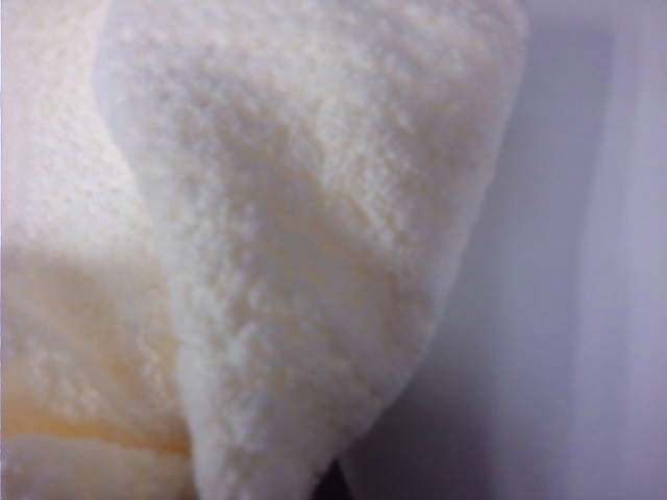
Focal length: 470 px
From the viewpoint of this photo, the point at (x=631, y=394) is 4.7 inches away.
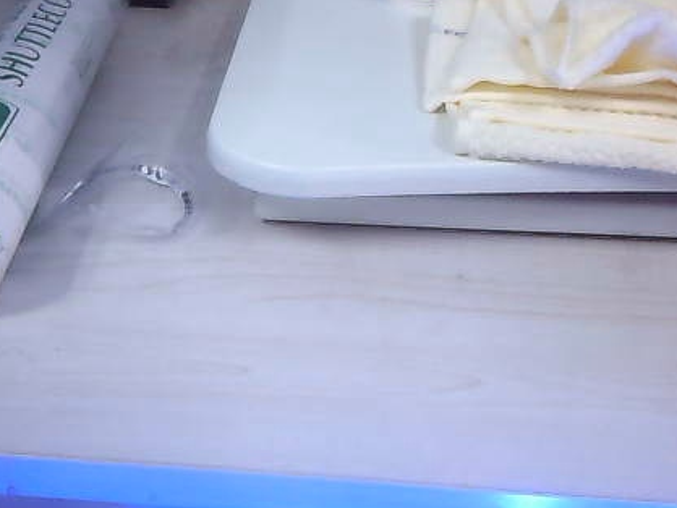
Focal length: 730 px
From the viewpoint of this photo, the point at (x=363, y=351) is 12.4 inches away.
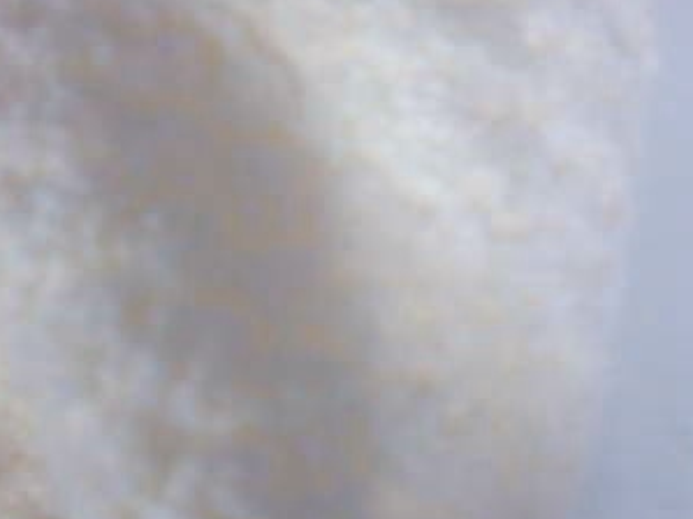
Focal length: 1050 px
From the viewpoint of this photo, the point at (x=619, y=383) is 5.9 inches away.
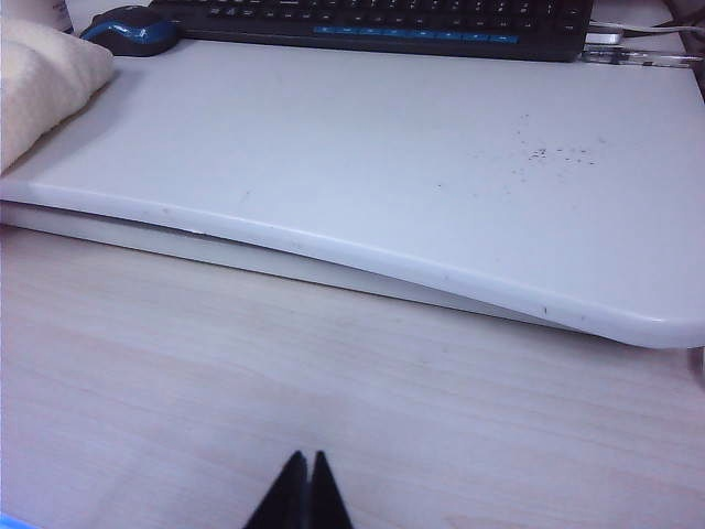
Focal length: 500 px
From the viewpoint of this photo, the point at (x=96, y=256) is 13.7 inches away.
